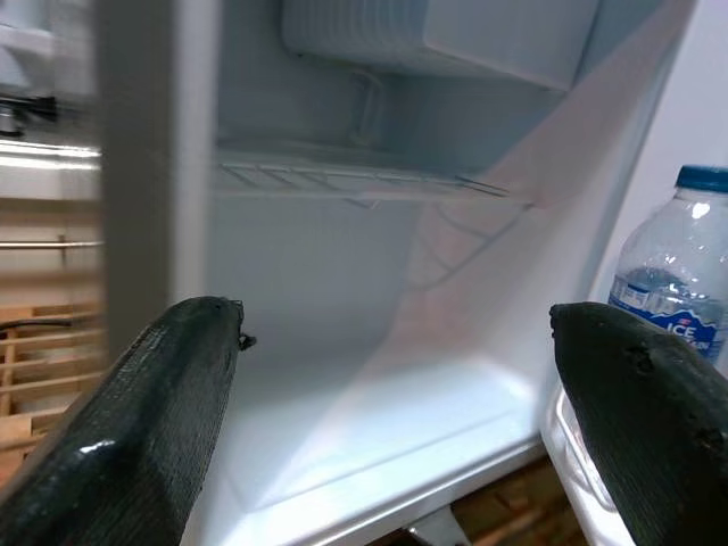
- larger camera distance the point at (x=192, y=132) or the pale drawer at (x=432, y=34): the pale drawer at (x=432, y=34)
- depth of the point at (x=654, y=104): 14.2 in
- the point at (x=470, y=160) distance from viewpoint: 19.4 in
